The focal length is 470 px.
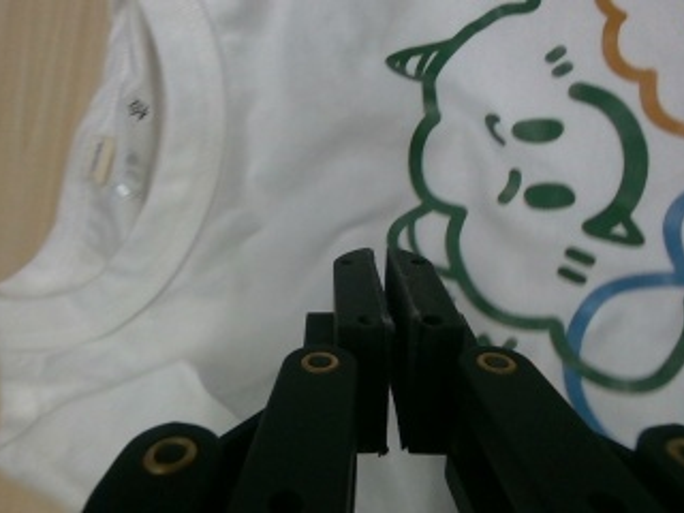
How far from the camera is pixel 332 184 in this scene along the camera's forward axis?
14.4 centimetres

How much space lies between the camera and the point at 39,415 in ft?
0.494

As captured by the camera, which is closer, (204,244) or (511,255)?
(511,255)

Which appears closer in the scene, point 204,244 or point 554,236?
point 554,236

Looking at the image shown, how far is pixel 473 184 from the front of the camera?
13.3 centimetres

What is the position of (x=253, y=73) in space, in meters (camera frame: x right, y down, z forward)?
(-0.030, -0.062, 0.156)

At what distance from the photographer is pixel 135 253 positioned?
0.138 meters

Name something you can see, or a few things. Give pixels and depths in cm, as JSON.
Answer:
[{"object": "collar", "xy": [172, 161], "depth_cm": 13.6}]

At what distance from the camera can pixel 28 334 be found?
0.150 meters

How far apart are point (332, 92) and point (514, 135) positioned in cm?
5.7

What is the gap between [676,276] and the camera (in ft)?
0.378

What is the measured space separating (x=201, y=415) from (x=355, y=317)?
67 millimetres

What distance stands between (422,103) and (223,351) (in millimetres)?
98

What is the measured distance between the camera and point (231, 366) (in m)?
0.144

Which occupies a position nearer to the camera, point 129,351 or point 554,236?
point 554,236

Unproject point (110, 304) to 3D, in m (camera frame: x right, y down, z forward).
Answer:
(-0.072, 0.015, 0.143)

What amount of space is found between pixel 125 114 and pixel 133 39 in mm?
26

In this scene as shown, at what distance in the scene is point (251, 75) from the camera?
6.16 inches
